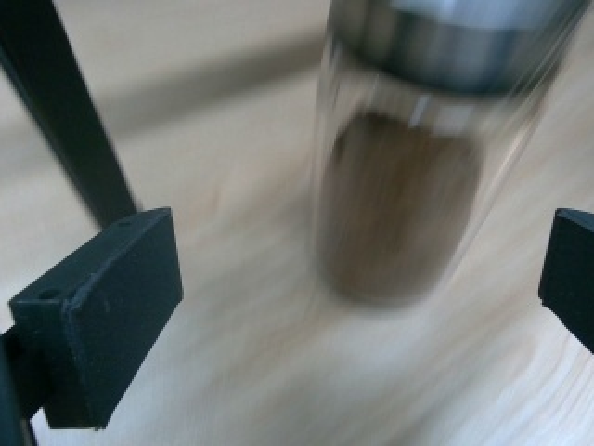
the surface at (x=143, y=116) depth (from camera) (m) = 0.323
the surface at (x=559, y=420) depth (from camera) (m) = 0.192
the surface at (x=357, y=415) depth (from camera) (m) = 0.195
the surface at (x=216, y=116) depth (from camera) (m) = 0.325
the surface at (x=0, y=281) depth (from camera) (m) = 0.221
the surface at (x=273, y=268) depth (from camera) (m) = 0.243
